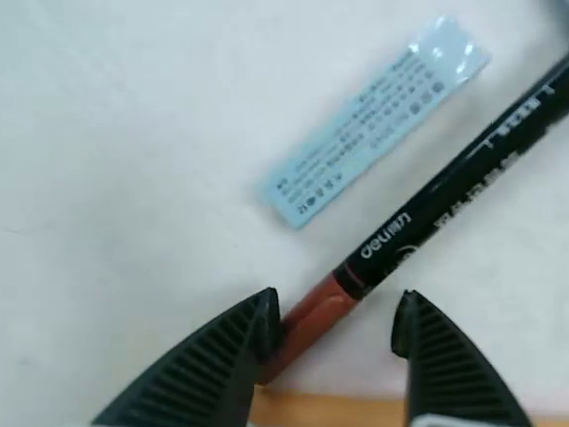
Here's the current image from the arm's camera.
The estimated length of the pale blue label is 7.0 centimetres.
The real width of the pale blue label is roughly 1.7 centimetres.
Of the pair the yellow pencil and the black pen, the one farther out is the yellow pencil.
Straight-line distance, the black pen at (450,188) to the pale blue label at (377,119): 3.4 centimetres.
